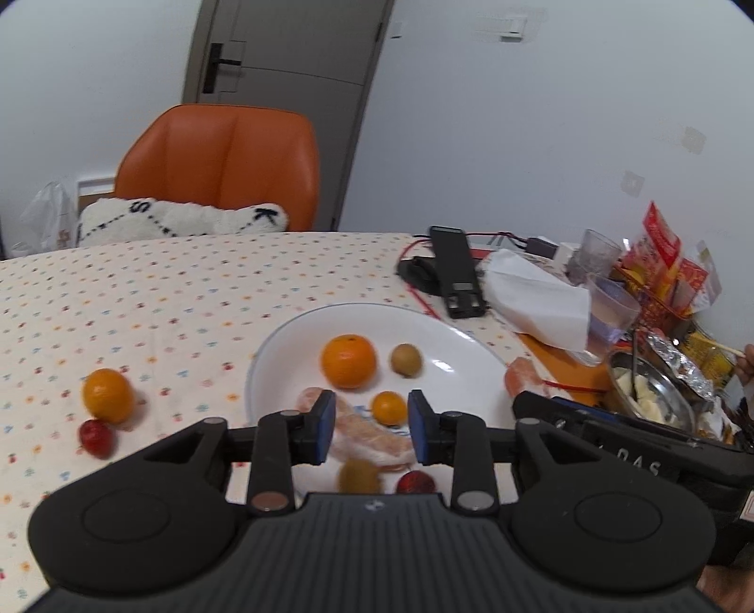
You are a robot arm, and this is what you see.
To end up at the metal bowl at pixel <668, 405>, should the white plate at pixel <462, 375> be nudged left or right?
right
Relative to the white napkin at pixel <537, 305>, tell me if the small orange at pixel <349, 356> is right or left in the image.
left
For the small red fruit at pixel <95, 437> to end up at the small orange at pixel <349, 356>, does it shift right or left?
right
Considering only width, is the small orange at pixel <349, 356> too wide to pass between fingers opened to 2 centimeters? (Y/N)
Y
